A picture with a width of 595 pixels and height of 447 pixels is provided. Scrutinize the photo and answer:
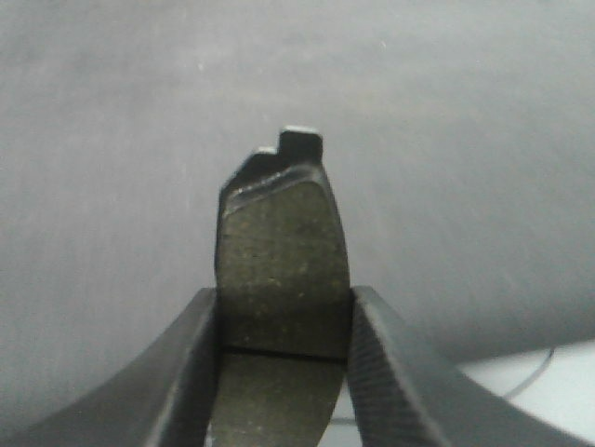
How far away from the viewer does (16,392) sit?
36.2 cm

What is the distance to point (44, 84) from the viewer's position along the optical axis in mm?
621

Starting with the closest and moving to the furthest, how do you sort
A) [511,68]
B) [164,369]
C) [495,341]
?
[164,369], [495,341], [511,68]

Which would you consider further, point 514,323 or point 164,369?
point 514,323

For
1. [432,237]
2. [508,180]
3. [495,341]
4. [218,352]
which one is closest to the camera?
[218,352]

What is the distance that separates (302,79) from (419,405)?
1.894ft

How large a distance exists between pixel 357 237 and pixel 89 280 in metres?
0.247

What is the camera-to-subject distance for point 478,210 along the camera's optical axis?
448mm

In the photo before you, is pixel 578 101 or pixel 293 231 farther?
pixel 578 101

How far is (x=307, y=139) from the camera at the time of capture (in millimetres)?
109

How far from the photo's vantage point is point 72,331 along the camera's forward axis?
0.387m

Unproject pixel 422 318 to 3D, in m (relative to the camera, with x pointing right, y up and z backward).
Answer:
(0.114, -0.097, -0.384)

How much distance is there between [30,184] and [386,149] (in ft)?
1.272

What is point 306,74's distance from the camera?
0.618 m

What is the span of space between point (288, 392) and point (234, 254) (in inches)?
1.55

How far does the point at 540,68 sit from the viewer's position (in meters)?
0.614

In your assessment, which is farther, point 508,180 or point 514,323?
point 508,180

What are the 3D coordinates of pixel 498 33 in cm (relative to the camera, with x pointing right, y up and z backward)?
(31.3, 25.0, -68.0)

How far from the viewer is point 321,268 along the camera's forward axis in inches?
4.61

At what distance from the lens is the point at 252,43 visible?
0.682 m

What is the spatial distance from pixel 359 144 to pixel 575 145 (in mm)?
236

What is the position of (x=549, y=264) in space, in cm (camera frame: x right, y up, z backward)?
(23.2, -5.4, -40.7)

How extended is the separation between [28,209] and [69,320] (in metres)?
0.144
